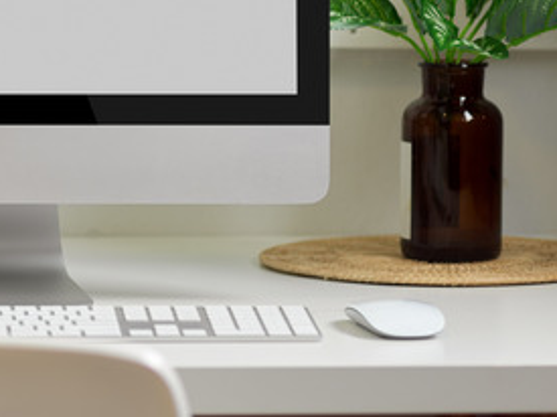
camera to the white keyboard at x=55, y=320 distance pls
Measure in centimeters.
~179.5cm
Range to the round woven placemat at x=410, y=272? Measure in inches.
~79.4in
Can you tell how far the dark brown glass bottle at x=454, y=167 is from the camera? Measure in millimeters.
~2053mm
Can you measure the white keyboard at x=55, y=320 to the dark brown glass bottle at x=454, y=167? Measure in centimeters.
~42.9cm
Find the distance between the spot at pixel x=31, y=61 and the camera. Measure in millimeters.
~1910mm
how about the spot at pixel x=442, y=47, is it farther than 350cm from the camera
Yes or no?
no
